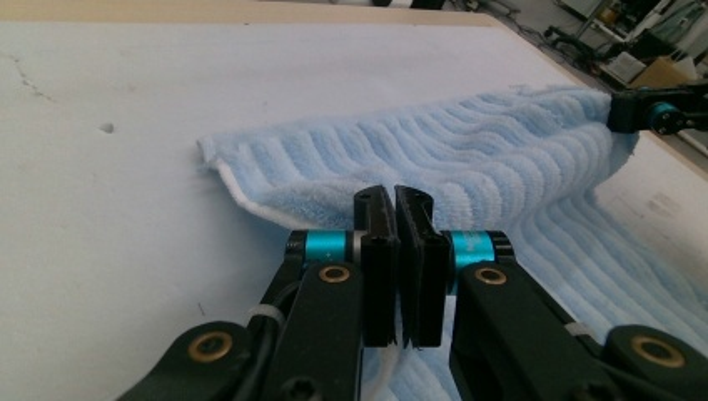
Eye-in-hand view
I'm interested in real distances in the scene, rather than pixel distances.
The spot at pixel <653, 29> and the spot at pixel <79, 314> are 391 cm apart.
The photo places the spot at pixel <668, 182> at a depth of 36 cm.
The z-distance from the camera to the spot at pixel <79, 314> is 12 cm.
The straight-line distance between the spot at pixel <668, 182> and the spot at pixel <62, 151> is 49 cm.
Measured point to point, the spot at pixel <222, 171> and the spot at pixel <34, 314> are 8 cm apart.
